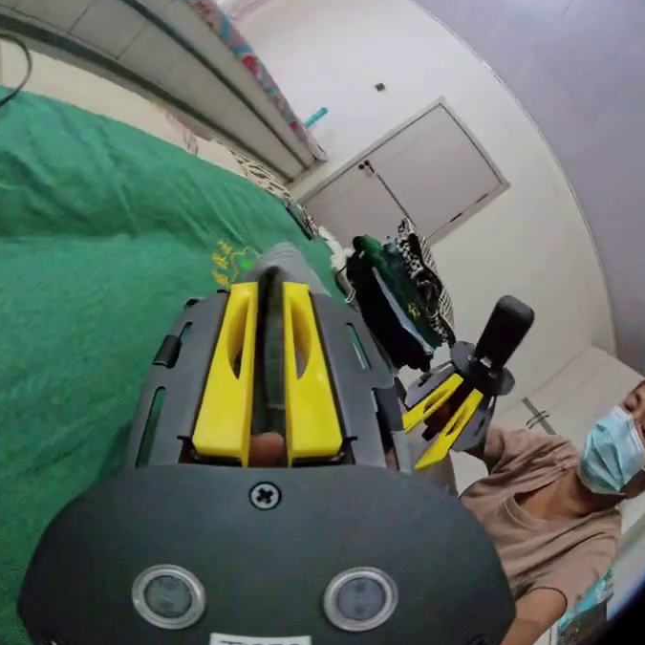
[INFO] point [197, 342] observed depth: 8 cm.
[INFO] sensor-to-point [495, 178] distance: 196 cm.
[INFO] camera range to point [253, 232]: 45 cm.
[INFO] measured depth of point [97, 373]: 12 cm.
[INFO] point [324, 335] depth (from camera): 10 cm.
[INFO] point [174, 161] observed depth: 29 cm.
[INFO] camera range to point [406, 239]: 83 cm.
